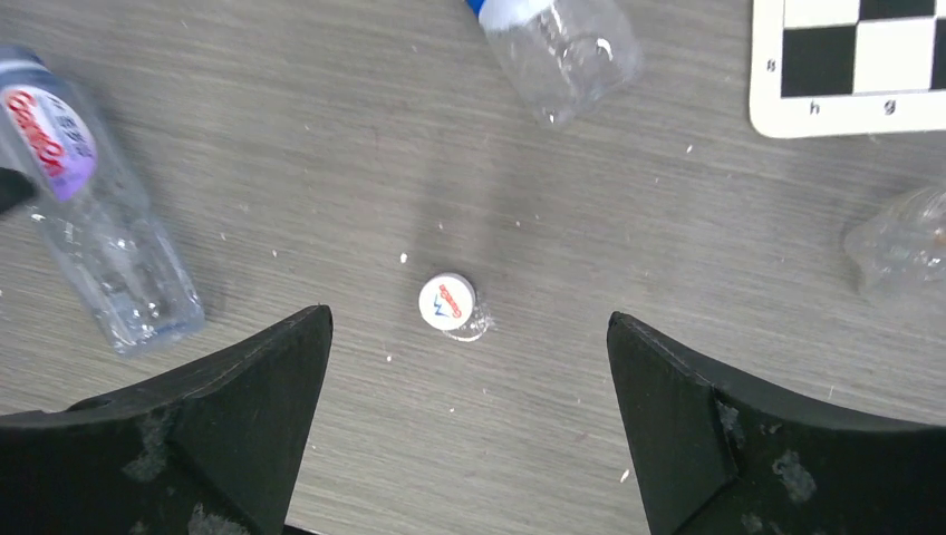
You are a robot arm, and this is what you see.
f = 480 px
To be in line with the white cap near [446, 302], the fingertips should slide 1.4 cm to the left.
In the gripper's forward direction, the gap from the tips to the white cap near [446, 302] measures 7.8 cm.
